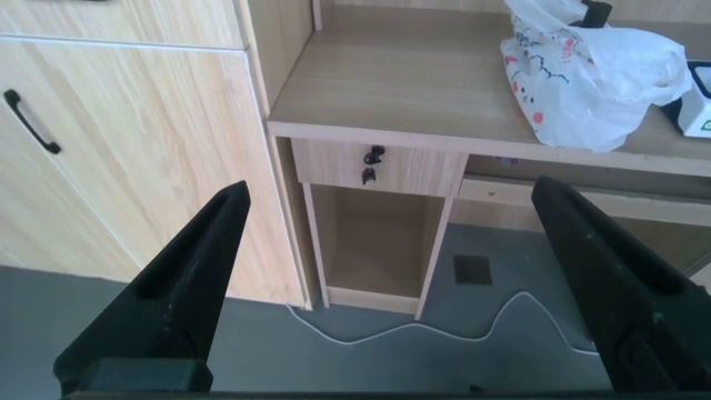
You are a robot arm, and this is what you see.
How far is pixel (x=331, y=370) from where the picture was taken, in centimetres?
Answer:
92
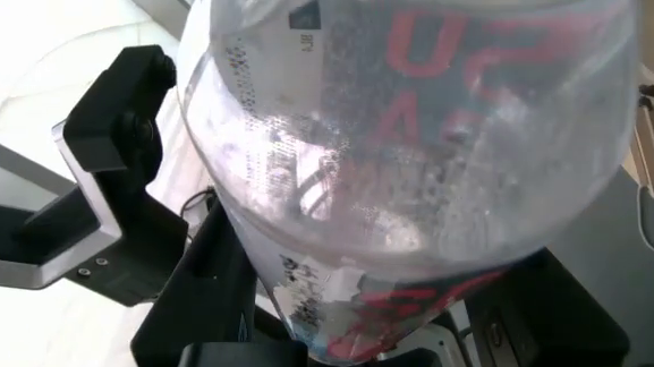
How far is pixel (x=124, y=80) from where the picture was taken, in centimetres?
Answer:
20
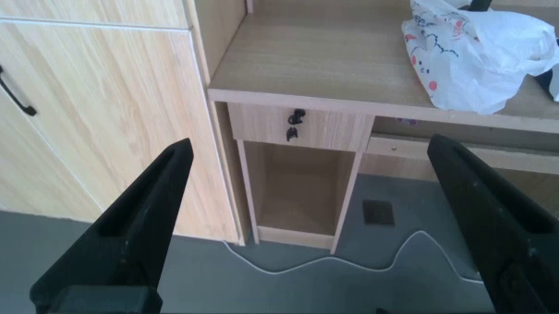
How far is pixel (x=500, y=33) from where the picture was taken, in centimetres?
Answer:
40
